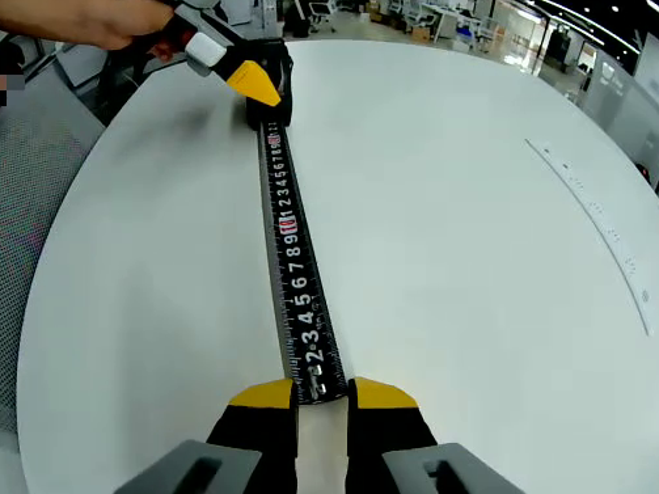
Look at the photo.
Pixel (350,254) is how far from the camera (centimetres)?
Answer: 17.0 cm.
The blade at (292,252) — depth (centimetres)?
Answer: 15.5 cm.
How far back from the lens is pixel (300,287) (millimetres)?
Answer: 141 mm.
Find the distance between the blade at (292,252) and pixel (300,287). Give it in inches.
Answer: 0.9 in.
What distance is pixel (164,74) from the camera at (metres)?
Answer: 0.400 m.
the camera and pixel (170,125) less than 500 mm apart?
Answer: Yes.
